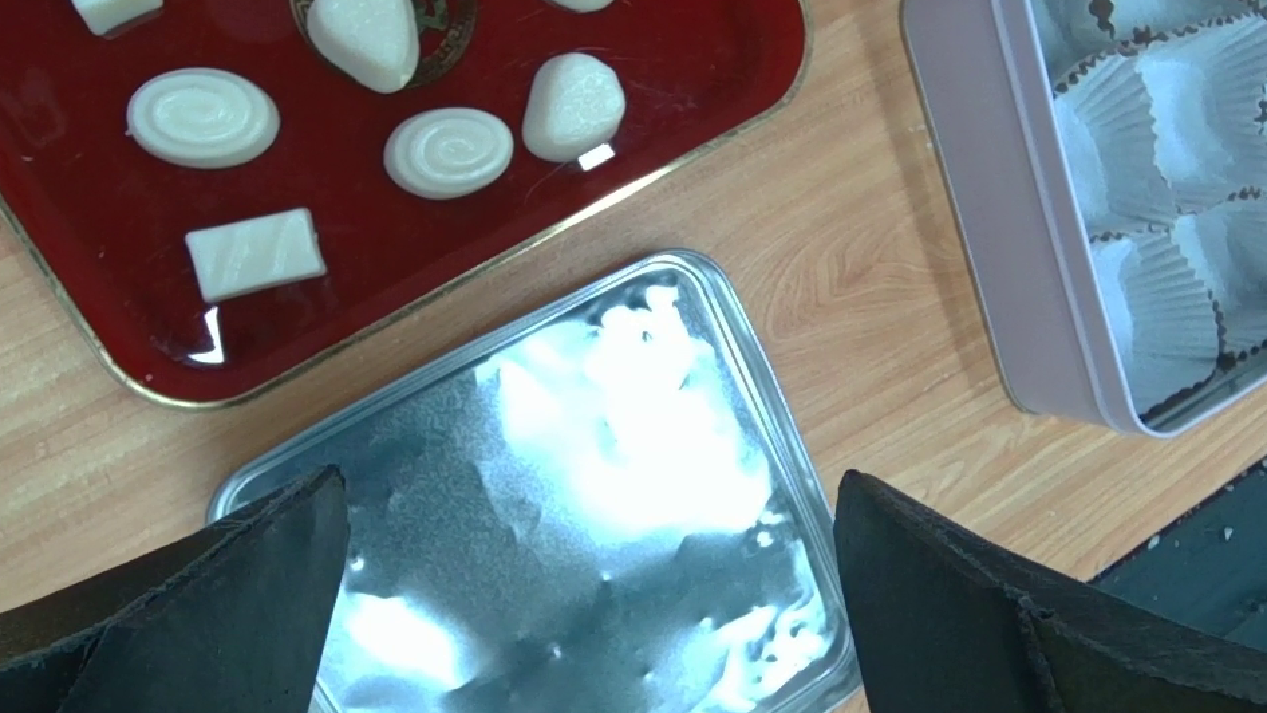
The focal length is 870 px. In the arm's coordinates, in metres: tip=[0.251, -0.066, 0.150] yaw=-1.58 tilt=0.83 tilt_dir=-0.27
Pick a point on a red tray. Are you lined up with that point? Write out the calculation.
Red tray: at (26, 83)
Spot straight below the gripper: (475, 405)
Offset right in the image ≈ -0.125 m
Offset up in the image ≈ 0.093 m
Image right, in the arm's axes = (cos(yaw), sin(yaw)) = (cos(-1.58), sin(-1.58)) = (-0.009, -1.000)
Image up, in the arm's axes = (-sin(yaw), cos(yaw)) = (1.000, -0.009)
Move = offset right × image right + offset up × image up = -0.125 × (-0.009, -1.000) + 0.093 × (1.000, -0.009) = (0.094, 0.124) m
Goal = tip + move = (0.251, -0.066) + (0.094, 0.124) = (0.345, 0.058) m
Distance to move = √(0.094² + 0.124²) = 0.156 m
Lined up (within 0.02 m)? 0.156 ≥ 0.02, so no
